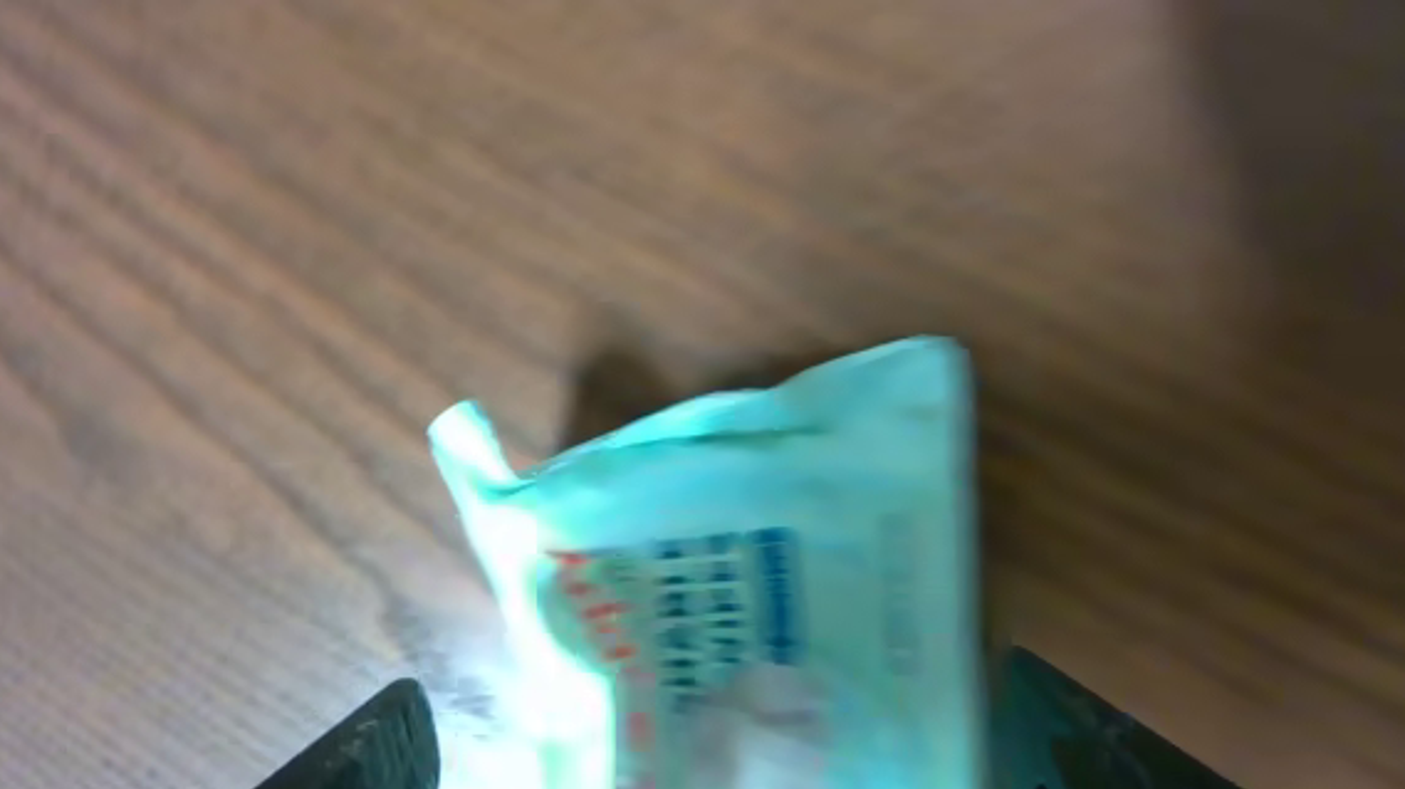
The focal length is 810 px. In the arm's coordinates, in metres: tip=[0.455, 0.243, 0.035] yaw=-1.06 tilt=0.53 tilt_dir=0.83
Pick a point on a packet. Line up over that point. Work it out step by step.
Packet: at (745, 594)
Where the gripper would land: (712, 696)
Gap right in the picture ~ 0.005 m
Gap up in the picture ~ 0.015 m
Picture right, in the arm's axes = (cos(yaw), sin(yaw)) = (cos(-1.06), sin(-1.06)) = (0.489, -0.872)
Picture up, in the arm's axes = (-sin(yaw), cos(yaw)) = (0.872, 0.489)
Move = gap right * picture right + gap up * picture up = 0.005 * (0.489, -0.872) + 0.015 * (0.872, 0.489) = (0.016, 0.003) m
Goal = tip + move = (0.455, 0.243) + (0.016, 0.003) = (0.471, 0.246) m
Length of the move = sqrt(0.016**2 + 0.003**2) = 0.016 m
Lined up before the move (within 0.02 m)? 0.016 < 0.02, so yes
